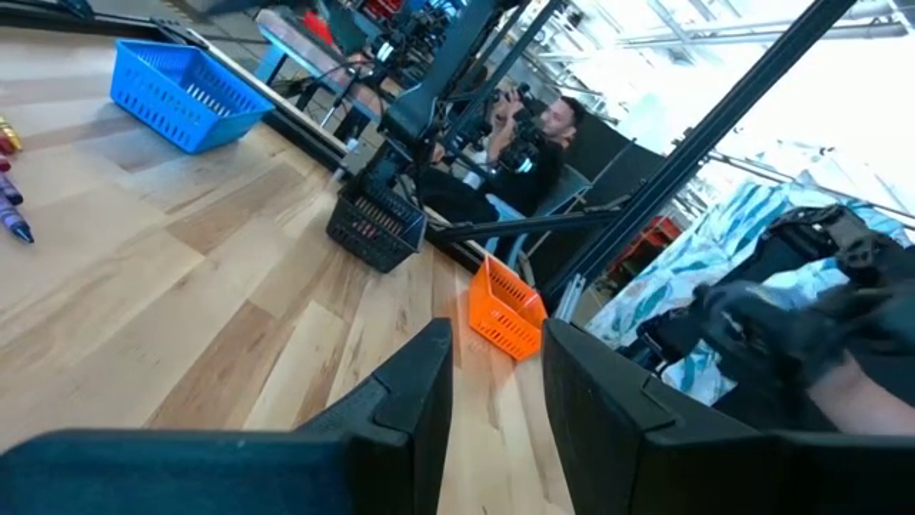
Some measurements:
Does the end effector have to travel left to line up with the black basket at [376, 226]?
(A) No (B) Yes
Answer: (B) Yes
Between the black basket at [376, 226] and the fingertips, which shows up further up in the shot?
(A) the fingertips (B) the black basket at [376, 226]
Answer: (B) the black basket at [376, 226]
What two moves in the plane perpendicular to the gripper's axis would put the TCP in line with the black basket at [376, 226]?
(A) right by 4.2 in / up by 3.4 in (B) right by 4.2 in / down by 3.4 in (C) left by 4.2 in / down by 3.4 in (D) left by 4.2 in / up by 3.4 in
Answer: (C) left by 4.2 in / down by 3.4 in
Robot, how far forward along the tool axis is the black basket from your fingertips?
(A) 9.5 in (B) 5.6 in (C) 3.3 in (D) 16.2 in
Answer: (D) 16.2 in
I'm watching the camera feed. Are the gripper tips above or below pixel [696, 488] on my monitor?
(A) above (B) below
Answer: (A) above
